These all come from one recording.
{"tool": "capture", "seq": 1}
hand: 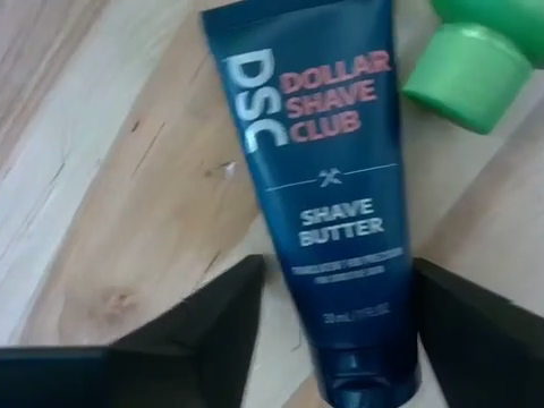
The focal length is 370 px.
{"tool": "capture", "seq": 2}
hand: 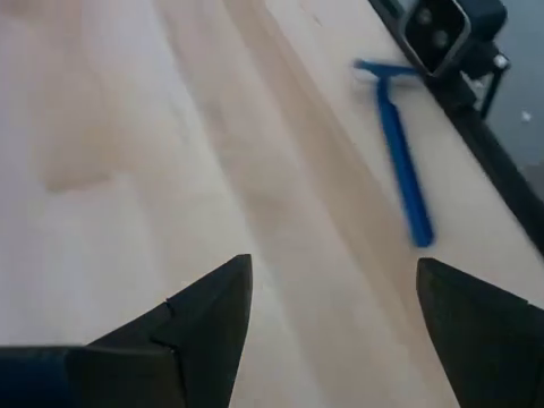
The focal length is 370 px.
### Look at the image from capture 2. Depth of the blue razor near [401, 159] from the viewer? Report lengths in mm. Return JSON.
{"value_mm": 215}

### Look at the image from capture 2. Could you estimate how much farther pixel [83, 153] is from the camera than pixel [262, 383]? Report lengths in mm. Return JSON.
{"value_mm": 45}

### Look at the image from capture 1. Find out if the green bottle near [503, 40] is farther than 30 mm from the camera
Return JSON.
{"value": true}

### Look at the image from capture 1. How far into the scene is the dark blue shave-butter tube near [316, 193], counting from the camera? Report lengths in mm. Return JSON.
{"value_mm": 78}

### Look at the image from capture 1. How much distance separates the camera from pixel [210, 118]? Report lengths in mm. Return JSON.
{"value_mm": 93}

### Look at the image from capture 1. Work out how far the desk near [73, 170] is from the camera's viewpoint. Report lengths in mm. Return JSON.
{"value_mm": 101}

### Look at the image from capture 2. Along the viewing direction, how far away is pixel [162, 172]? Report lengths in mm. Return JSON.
{"value_mm": 214}

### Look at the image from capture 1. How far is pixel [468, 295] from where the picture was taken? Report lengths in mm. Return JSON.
{"value_mm": 75}

